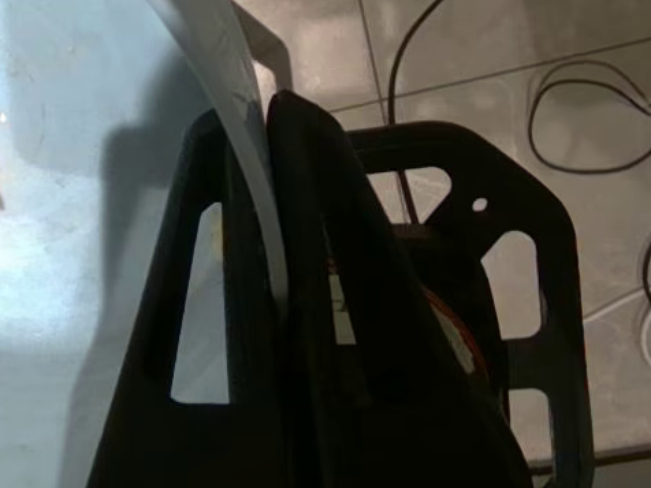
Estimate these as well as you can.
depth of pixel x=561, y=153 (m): 1.09
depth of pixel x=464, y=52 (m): 1.02
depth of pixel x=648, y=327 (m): 1.20
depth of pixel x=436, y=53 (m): 1.02
